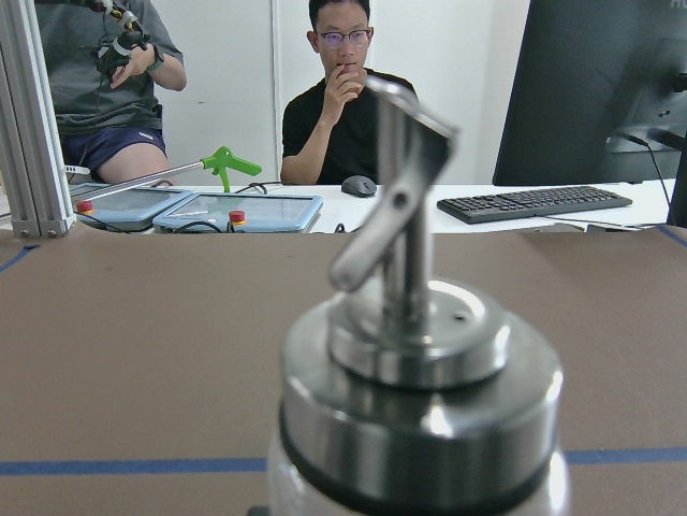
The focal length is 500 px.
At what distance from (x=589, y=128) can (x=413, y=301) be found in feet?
2.46

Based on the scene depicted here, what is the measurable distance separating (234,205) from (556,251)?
2.135ft

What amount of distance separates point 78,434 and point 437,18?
245.3 centimetres

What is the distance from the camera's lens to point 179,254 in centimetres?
58.6

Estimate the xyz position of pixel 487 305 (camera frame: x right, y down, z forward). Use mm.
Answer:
(35, 12, 123)

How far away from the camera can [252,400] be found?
337mm

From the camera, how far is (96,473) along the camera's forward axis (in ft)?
0.90

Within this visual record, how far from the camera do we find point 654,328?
435mm

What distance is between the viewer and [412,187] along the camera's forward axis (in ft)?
0.38

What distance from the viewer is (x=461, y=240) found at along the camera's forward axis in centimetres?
64.3

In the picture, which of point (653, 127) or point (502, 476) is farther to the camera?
point (653, 127)

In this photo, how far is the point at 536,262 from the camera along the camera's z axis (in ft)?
1.88

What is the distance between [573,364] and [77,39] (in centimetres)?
166.2

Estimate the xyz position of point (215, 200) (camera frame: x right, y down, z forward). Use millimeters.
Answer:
(-281, -121, 1078)

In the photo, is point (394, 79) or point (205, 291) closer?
point (205, 291)

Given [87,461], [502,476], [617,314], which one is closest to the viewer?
[502,476]

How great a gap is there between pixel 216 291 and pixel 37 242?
0.907 ft

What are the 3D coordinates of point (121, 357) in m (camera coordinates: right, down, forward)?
(-0.172, 0.078, 0.384)

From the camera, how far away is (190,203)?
1051mm

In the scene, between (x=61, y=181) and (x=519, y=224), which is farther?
(x=519, y=224)

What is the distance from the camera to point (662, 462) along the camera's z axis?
28.8 centimetres

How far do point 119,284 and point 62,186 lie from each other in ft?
0.63

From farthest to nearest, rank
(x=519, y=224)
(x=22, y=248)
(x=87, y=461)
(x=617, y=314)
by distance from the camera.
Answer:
(x=519, y=224) > (x=22, y=248) > (x=617, y=314) > (x=87, y=461)
